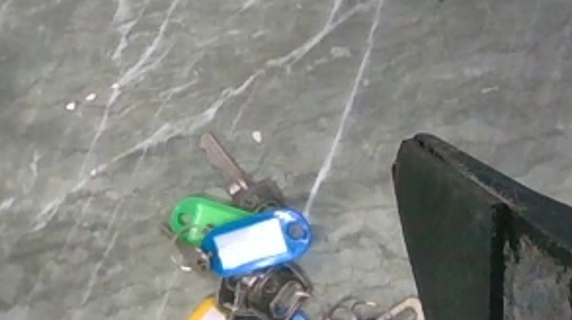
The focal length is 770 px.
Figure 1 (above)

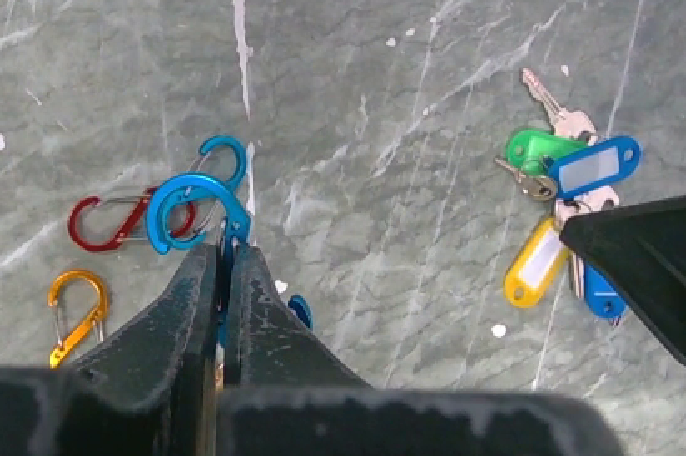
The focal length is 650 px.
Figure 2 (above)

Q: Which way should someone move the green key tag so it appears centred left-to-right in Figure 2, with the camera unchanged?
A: Left.
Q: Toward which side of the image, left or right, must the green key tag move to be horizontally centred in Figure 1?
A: Right.
